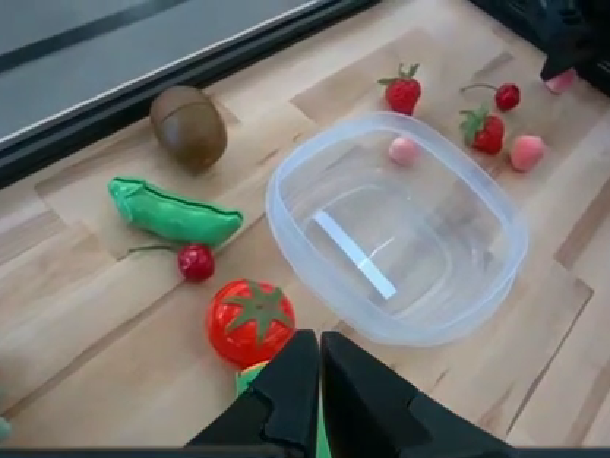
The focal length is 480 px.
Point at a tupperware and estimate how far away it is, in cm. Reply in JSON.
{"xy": [397, 226], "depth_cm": 37.8}
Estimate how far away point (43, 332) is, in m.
0.284
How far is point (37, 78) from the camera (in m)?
1.481
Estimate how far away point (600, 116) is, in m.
0.528
